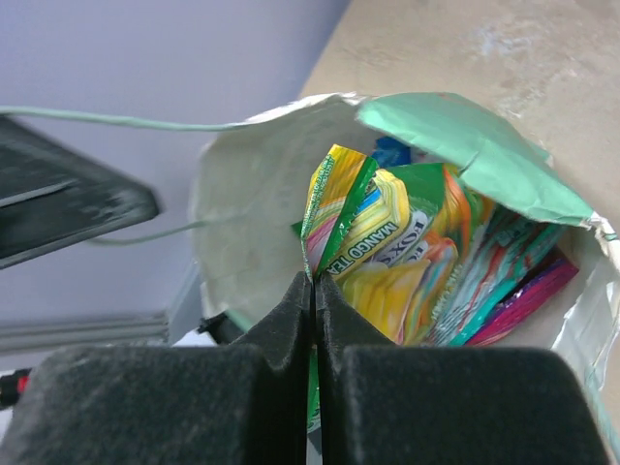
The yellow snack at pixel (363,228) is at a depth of 0.142 metres.
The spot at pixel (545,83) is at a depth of 0.359 metres.
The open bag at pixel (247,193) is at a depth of 0.262 metres.
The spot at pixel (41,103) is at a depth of 0.423 metres.
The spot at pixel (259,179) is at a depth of 0.266 metres.
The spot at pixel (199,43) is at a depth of 0.479 metres.
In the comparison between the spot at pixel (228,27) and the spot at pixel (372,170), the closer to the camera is the spot at pixel (372,170).
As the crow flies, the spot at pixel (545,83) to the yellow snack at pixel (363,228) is 0.329 metres.
